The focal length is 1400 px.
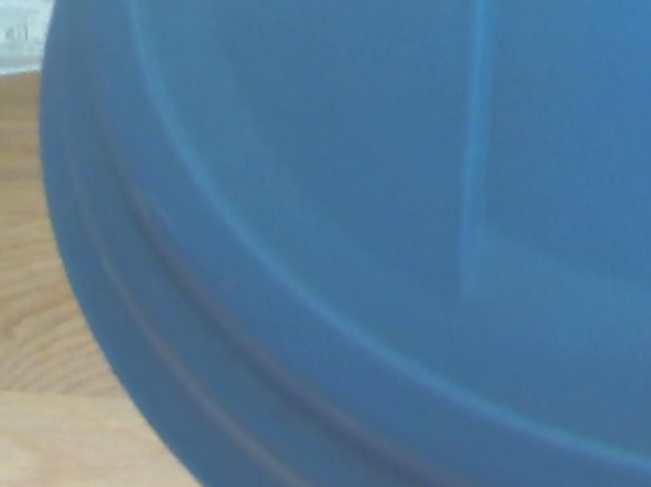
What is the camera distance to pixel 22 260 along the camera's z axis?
367 mm

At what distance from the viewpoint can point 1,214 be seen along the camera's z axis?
375 mm

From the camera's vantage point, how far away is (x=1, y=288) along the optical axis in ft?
1.190

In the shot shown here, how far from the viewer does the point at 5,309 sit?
1.179 feet

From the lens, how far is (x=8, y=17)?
362 mm
